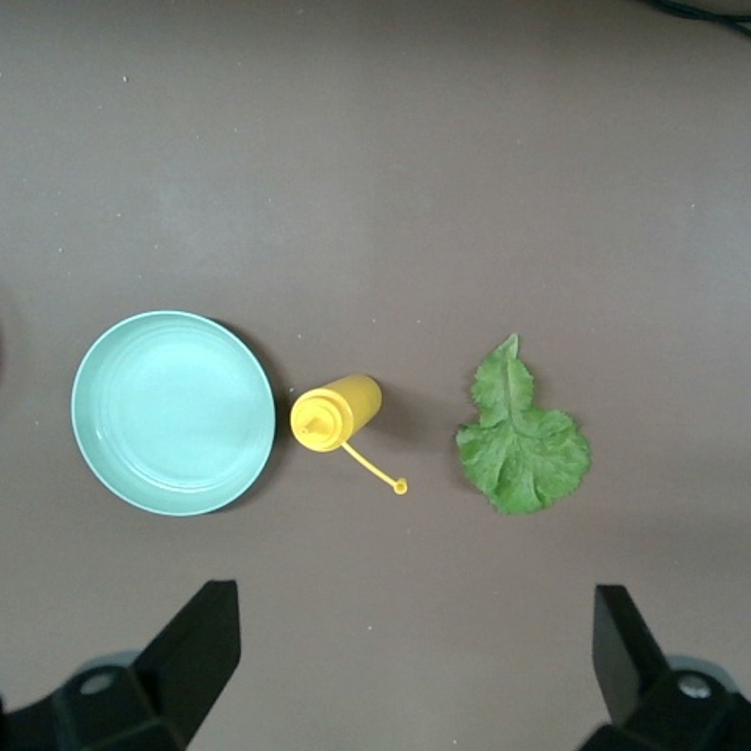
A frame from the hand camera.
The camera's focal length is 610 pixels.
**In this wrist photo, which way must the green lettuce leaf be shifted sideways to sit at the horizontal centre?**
left

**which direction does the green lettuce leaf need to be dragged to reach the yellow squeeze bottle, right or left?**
left

